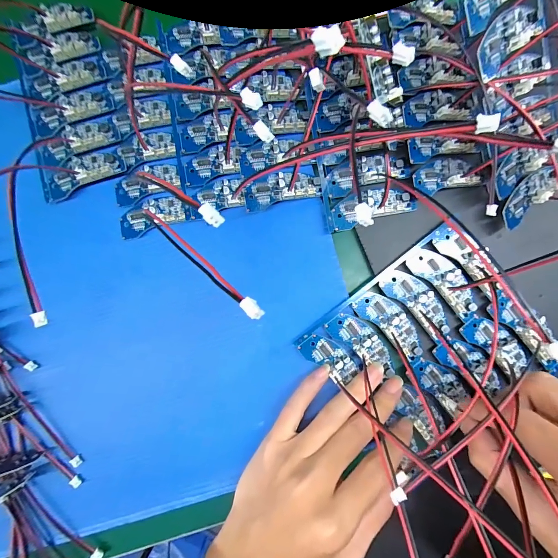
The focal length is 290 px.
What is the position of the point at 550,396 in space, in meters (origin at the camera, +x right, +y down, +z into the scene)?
(0.151, 0.065, 0.158)

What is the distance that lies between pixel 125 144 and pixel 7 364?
0.629 feet

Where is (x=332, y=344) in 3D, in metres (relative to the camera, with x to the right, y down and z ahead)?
(0.041, 0.050, 0.220)

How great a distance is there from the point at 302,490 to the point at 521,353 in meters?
0.19

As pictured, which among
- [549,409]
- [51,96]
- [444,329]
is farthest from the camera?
[51,96]

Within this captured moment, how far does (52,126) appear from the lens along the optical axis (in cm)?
23.0

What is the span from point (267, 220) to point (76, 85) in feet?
0.61

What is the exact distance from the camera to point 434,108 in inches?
8.33

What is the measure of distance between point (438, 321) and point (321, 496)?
0.14m

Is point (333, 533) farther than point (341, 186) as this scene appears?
No

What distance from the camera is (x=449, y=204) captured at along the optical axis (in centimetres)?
22.8

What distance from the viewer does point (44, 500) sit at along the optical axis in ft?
0.77

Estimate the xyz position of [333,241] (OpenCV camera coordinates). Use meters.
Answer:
(0.044, -0.030, 0.228)

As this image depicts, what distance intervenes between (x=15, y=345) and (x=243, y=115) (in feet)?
0.82

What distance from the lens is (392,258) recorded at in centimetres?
22.1

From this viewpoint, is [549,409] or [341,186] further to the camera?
[341,186]

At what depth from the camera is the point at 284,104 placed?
0.726ft

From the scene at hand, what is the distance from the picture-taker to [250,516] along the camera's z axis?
19.5 centimetres

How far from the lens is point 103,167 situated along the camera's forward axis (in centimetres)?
22.3

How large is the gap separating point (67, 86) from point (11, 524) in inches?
13.59

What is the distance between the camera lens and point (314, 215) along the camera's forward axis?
0.750 ft

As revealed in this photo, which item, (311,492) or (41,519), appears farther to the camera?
(41,519)

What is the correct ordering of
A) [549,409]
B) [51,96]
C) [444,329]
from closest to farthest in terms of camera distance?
[549,409]
[444,329]
[51,96]
